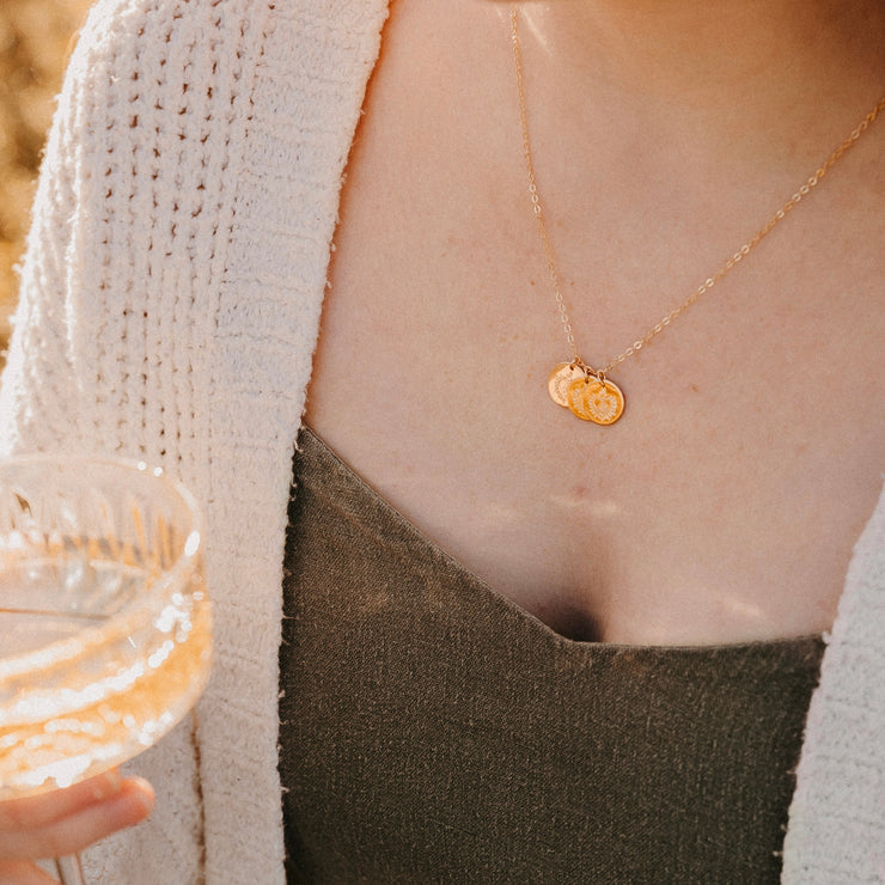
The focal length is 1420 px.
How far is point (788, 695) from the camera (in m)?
0.438
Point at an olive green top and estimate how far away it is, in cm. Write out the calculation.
Position in the image: (510, 721)
Edge pixels: (285, 649), (782, 817)
Size in pixels = √((782 − 285)² + (817 − 649)²) = 525 px
Actual size ≈ 17.5 cm
Distance = focal length × actual size ÷ size in pixels = 1420 × 17.5 ÷ 525 = 47.3 cm
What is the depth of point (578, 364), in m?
0.487
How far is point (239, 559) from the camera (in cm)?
50.9
